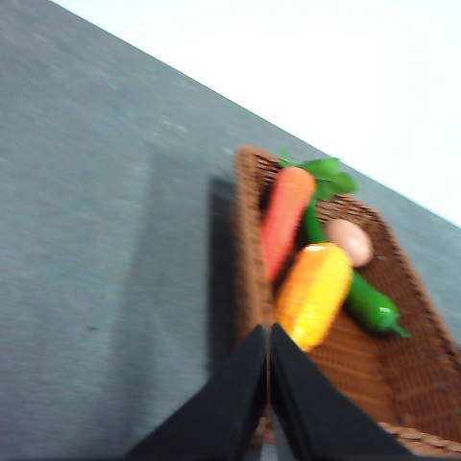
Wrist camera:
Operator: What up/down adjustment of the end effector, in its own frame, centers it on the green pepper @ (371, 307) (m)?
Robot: down by 0.125 m
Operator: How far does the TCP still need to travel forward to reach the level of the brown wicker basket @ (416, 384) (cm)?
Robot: 17.6 cm
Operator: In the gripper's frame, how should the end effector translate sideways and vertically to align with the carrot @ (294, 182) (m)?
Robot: right by 0.023 m / down by 0.030 m
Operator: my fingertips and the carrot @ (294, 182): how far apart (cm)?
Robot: 29.6 cm
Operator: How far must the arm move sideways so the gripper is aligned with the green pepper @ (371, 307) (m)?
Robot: right by 0.088 m
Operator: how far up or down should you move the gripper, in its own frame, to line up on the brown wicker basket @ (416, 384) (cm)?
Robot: down by 16.3 cm
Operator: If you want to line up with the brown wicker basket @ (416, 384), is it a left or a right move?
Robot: right
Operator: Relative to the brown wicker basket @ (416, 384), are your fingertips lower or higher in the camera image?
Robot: higher
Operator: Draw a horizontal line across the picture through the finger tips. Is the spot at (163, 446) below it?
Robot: yes
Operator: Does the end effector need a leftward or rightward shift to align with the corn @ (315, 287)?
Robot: right
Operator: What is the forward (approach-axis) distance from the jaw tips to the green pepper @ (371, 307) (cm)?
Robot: 22.9 cm
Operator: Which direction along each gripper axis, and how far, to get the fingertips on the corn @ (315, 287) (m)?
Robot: right by 0.033 m / down by 0.078 m / forward by 0.176 m
